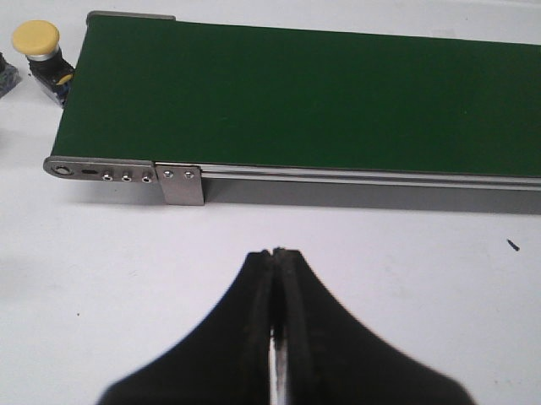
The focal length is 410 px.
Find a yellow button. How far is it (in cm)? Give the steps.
Location: (36, 37)
Edge pixels: (12, 37), (58, 37)
Span in the image = 58 - 12 = 46 px
True span ≈ 3.7 cm
Distance from the camera = focal length * true span / span in the image = 410 * 3.7 / 46 = 33.0 cm
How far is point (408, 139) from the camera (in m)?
0.342
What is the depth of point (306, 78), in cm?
36.4
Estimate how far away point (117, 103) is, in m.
0.336
